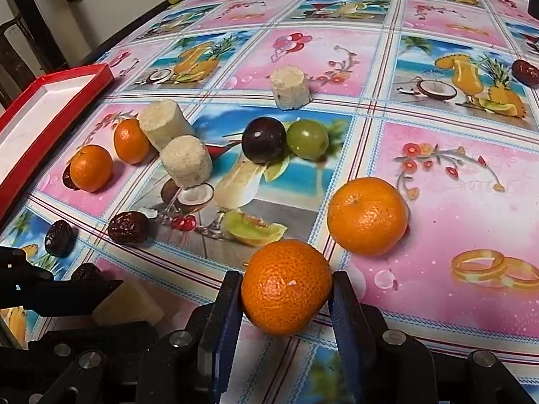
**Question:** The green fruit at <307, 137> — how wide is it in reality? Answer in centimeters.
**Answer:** 2.5

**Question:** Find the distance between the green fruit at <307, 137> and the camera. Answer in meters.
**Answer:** 0.179

